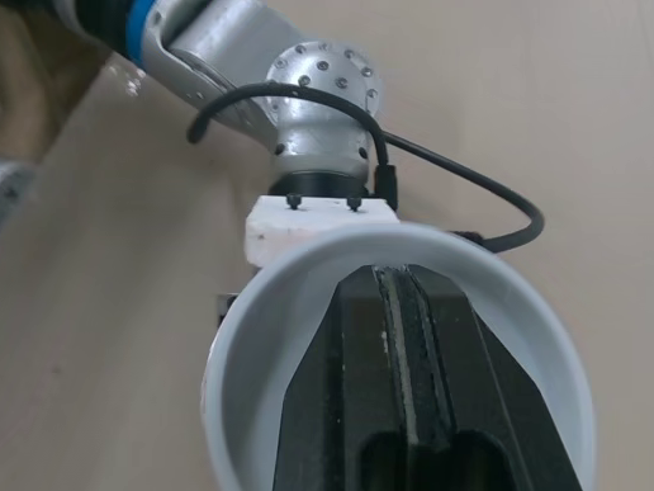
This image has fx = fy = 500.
the point at 43,428 distance from lens (millimetres) = 207
camera depth of the point at 567,425 (millimetres) = 87
closest between the point at 53,239 and the point at 360,350 = point at 360,350
camera range to the point at 287,47 (millimetres) = 243
deeper object, the point at 574,401 vs the point at 169,42 = point at 169,42
